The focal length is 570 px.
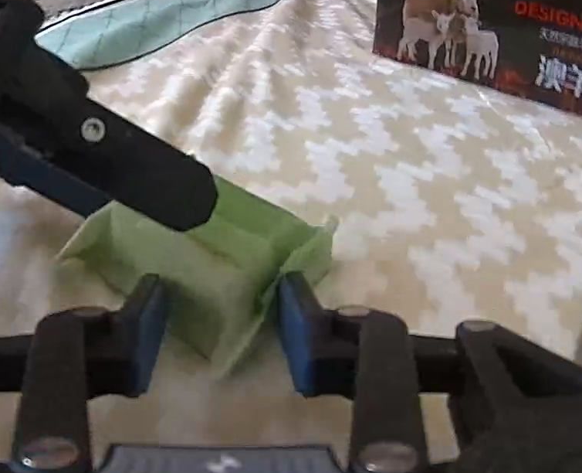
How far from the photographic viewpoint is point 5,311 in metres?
0.17

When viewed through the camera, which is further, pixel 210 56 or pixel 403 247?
pixel 210 56

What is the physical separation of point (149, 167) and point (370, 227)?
102 mm

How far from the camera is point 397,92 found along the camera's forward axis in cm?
28.6

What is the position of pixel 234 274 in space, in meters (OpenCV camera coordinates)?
(-0.013, 0.009, 0.138)

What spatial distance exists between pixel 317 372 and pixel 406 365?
0.066ft

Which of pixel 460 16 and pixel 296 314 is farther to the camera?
pixel 460 16

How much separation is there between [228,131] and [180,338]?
11.9 centimetres

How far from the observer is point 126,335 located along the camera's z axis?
0.10m

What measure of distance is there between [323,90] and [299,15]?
0.12 meters

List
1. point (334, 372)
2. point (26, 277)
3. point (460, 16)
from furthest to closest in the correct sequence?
point (460, 16) > point (26, 277) > point (334, 372)

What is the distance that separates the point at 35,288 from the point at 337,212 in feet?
0.35

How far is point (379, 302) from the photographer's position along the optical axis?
17.3 cm

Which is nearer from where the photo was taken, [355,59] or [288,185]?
[288,185]

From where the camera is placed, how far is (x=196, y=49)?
1.052ft

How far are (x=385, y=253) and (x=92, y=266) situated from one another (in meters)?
0.10

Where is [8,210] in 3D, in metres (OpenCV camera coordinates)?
(-0.108, -0.008, 0.202)

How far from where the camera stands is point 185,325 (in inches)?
5.97

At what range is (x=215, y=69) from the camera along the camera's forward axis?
0.30 m

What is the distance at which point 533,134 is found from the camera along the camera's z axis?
25.6 cm

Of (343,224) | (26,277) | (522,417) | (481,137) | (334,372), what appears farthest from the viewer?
(481,137)

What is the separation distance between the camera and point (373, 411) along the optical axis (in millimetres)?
71

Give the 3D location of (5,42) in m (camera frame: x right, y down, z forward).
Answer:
(-0.046, -0.031, 0.081)
